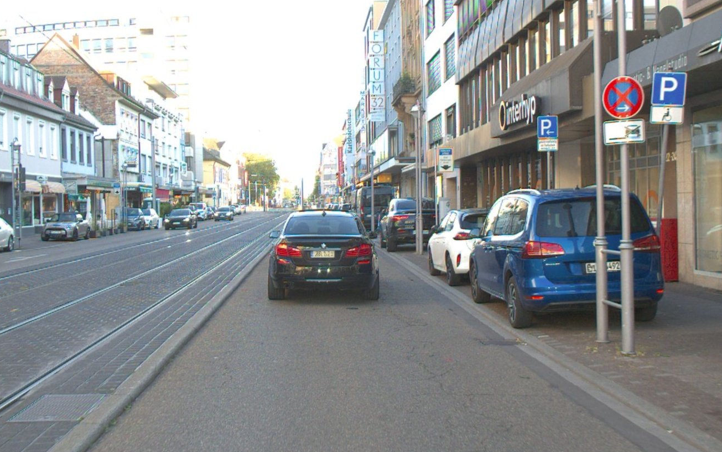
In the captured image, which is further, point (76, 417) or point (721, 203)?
point (721, 203)

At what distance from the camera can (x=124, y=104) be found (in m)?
77.9

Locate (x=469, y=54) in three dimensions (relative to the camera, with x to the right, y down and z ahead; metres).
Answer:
(4.47, -6.75, 36.89)

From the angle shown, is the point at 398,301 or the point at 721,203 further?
the point at 721,203

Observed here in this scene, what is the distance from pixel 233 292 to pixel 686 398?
973 centimetres

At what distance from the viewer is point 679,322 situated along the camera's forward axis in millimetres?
11421

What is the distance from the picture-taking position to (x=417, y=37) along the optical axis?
180 feet

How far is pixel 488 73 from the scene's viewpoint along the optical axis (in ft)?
112

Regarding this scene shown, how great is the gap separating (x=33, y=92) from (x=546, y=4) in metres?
38.8

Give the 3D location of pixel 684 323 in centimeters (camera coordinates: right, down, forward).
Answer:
(396, 114, 1119)

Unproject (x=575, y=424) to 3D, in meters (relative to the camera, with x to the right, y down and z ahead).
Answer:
(1.57, 1.38, 6.66)

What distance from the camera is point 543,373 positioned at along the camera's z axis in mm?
8771

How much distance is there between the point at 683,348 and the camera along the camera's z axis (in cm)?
950

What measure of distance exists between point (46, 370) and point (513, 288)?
632 centimetres

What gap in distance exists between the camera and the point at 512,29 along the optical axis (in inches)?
1141

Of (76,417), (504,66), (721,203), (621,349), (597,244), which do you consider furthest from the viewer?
(504,66)

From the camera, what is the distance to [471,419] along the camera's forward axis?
6717 millimetres

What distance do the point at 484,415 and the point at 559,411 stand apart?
58 cm

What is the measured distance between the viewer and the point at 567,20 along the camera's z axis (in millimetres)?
23803

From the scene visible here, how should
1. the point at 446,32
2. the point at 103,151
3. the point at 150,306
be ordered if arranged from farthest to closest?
the point at 103,151 → the point at 446,32 → the point at 150,306

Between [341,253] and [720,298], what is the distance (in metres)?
5.68

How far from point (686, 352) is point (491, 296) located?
18.4 ft

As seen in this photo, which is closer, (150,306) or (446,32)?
(150,306)
